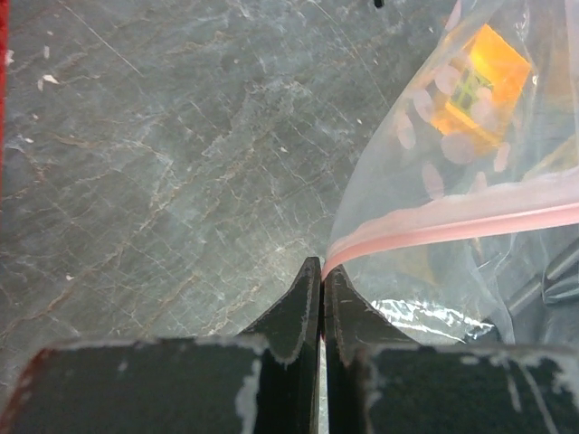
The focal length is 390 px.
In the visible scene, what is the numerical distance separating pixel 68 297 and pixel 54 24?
0.582 feet

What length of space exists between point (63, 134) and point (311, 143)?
0.559 feet

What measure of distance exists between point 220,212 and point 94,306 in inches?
4.00

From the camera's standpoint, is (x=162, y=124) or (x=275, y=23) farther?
(x=275, y=23)

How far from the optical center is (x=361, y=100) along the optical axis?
32.9cm

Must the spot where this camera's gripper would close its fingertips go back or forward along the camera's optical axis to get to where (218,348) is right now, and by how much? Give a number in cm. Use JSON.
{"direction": "back", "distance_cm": 11.4}

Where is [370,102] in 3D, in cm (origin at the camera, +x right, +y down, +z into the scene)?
(7.0, -9.9, 33.2)

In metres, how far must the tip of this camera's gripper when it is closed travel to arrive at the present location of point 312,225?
0.16

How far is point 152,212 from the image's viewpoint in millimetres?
279

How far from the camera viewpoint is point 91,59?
27.4cm

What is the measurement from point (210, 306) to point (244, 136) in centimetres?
12.8

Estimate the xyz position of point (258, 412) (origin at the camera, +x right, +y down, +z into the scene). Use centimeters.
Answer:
(-0.3, 1.8, 3.5)

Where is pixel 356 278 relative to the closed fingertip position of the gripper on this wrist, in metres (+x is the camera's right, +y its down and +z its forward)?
(0.037, 0.026, 0.136)

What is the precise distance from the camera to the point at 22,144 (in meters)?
0.26

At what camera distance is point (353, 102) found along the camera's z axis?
1.072 feet

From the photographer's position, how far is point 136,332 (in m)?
0.27

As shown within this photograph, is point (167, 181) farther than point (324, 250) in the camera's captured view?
No

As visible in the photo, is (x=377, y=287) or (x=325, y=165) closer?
(x=377, y=287)

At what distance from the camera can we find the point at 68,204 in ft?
0.87

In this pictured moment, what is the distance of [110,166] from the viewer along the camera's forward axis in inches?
10.77

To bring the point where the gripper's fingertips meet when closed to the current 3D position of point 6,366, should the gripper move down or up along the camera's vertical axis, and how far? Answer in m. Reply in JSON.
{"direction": "down", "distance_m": 0.071}

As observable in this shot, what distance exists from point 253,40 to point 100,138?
13.3cm

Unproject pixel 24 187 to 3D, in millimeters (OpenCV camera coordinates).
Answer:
(-164, -18, 260)

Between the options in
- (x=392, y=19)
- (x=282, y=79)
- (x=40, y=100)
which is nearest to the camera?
(x=40, y=100)

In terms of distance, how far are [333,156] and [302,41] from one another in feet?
0.32

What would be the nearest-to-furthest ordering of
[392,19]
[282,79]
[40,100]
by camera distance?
[40,100] → [282,79] → [392,19]

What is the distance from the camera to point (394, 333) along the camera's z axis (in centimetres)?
7.9
